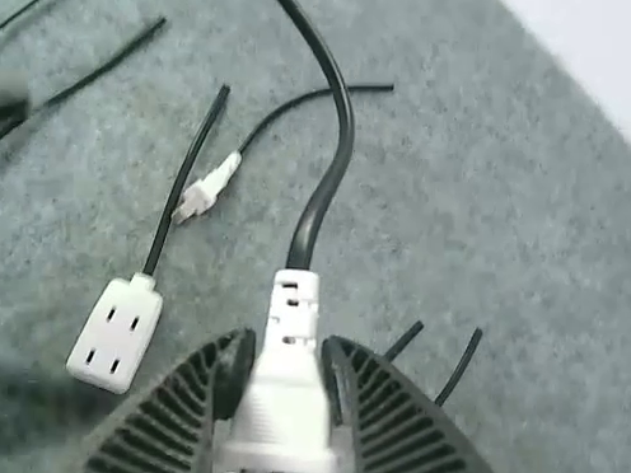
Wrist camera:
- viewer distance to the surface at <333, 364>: 11.7 cm
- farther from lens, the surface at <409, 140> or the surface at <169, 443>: the surface at <409, 140>
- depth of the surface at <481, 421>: 31.5 cm
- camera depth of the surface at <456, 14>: 42.0 cm
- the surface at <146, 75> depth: 34.3 cm
